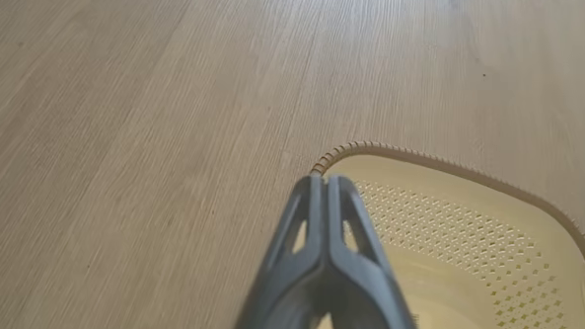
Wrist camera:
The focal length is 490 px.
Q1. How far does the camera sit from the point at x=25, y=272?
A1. Looks like 0.478 m.

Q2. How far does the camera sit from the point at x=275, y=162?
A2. Looks like 0.608 m.

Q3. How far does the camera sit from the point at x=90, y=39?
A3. Looks like 0.640 m.

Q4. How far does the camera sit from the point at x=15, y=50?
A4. Looks like 0.606 m.

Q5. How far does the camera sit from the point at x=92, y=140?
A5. Looks like 0.567 m.

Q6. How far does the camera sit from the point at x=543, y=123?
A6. Looks like 0.772 m.

